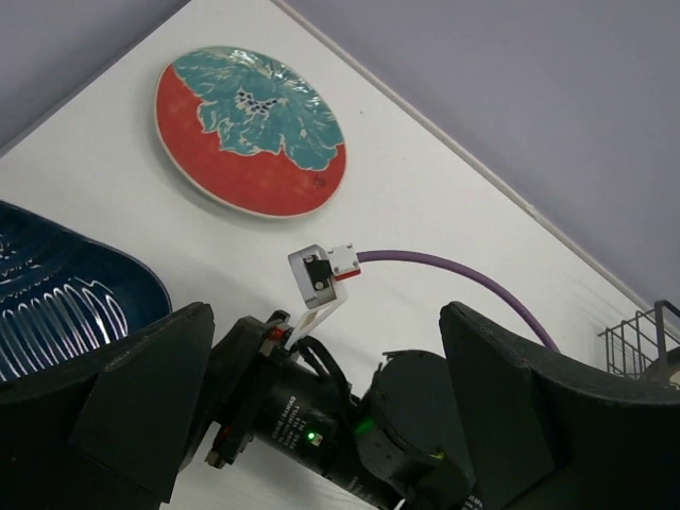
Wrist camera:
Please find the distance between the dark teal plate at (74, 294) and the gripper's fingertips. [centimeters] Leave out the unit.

25.7

